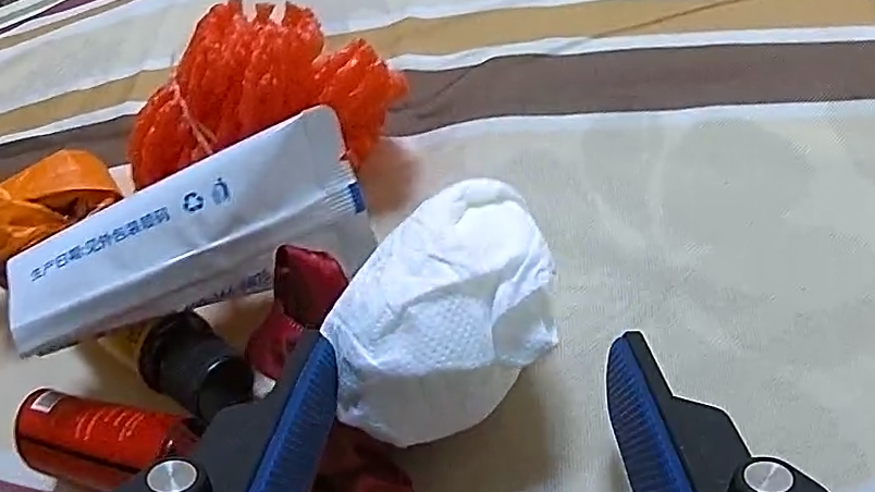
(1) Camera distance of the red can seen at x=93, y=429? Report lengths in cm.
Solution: 12.7cm
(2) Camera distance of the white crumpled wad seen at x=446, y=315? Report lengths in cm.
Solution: 11.5cm
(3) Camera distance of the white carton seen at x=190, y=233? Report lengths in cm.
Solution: 14.3cm
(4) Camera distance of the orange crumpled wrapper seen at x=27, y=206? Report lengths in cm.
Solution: 17.0cm
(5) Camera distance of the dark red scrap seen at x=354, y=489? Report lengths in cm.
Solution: 11.9cm
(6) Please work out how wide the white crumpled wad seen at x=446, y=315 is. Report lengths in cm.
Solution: 3.5cm
